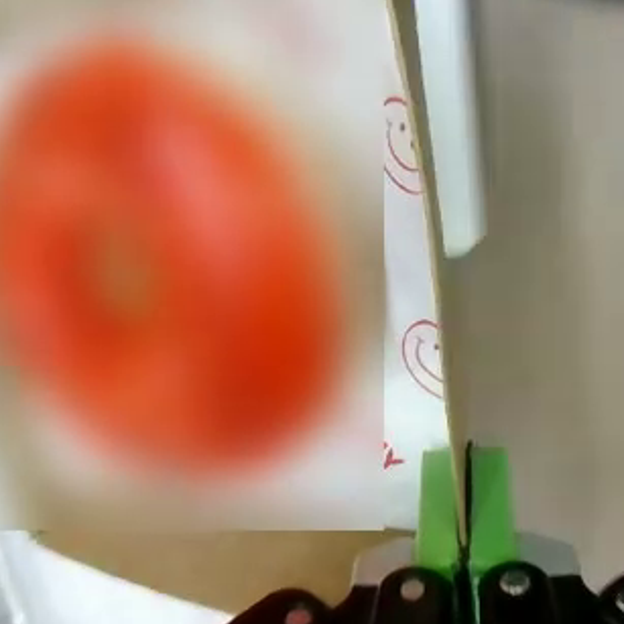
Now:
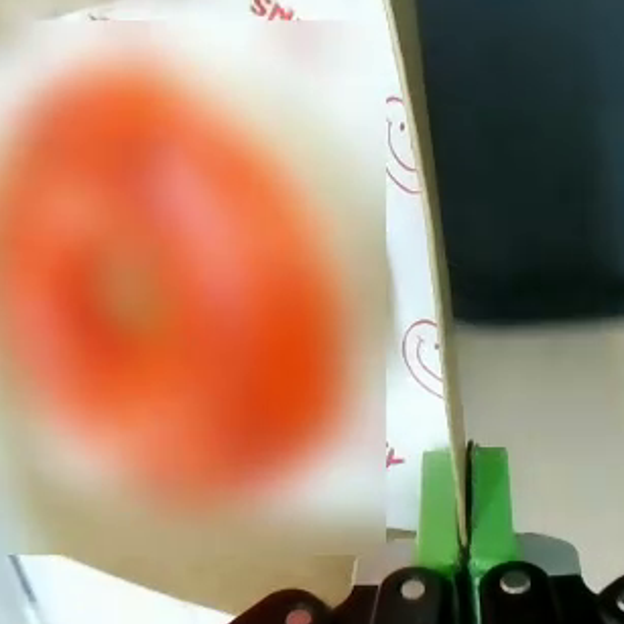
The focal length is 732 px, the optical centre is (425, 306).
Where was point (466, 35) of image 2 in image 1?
out of view
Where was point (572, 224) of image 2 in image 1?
out of view
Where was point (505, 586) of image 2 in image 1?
on the gripper
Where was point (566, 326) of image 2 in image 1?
out of view
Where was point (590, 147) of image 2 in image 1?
out of view
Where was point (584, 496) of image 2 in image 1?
out of view
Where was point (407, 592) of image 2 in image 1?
on the gripper
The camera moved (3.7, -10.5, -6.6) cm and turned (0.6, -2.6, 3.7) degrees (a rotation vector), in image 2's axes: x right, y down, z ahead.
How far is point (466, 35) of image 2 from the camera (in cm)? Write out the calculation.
Same point in image 1: out of view, so can't triangulate
Depth ≈ 24.9 cm
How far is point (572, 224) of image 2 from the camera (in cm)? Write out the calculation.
Same point in image 1: out of view, so can't triangulate
Depth ≈ 25.6 cm
